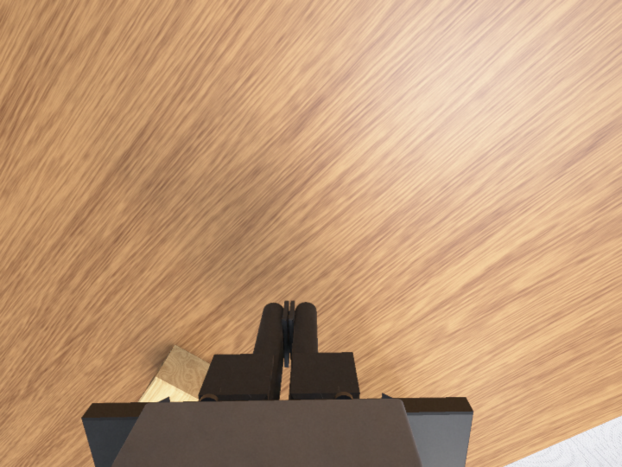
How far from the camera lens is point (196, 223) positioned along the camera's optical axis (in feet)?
0.765

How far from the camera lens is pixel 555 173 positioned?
20.0 centimetres

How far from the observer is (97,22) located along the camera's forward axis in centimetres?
18.8

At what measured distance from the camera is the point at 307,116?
199mm

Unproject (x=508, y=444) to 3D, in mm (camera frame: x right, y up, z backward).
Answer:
(160, -171, -295)

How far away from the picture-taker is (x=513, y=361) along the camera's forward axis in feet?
0.846

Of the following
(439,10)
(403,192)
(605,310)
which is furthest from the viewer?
(605,310)

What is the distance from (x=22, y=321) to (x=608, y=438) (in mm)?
1958

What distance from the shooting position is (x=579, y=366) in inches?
10.03

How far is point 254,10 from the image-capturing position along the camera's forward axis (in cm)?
18.0

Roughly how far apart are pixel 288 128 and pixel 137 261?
0.140 m

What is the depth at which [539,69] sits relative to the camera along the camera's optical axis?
18.0cm

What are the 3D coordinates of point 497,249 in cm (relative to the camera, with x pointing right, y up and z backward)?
(11.4, -1.0, -22.3)

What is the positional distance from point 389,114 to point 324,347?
16.7 centimetres

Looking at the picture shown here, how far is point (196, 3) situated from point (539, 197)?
0.690ft

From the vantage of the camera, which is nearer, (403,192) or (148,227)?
(403,192)

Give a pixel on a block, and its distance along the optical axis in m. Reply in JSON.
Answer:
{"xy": [177, 378], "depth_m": 0.258}

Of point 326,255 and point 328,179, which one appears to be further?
point 326,255
